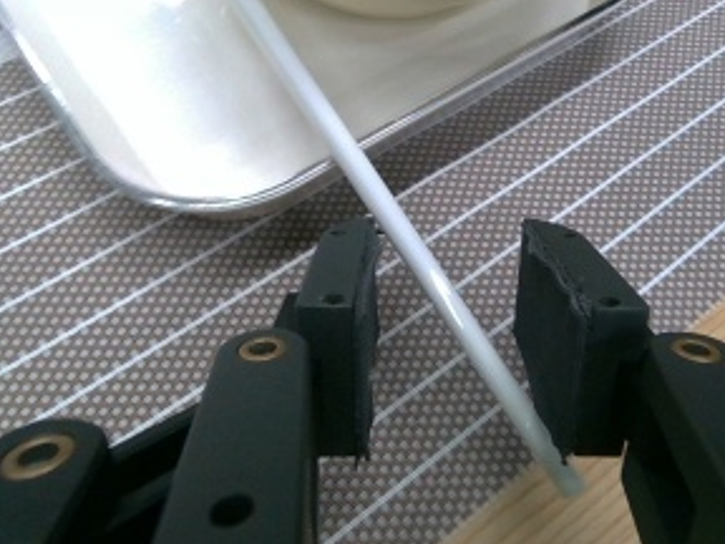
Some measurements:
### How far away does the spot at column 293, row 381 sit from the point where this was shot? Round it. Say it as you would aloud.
seven centimetres

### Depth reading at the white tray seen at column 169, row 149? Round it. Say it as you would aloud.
thirteen centimetres

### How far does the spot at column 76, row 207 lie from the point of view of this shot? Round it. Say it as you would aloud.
thirteen centimetres

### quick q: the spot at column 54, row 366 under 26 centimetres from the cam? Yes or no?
yes

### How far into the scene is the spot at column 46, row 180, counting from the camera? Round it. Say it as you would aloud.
thirteen centimetres

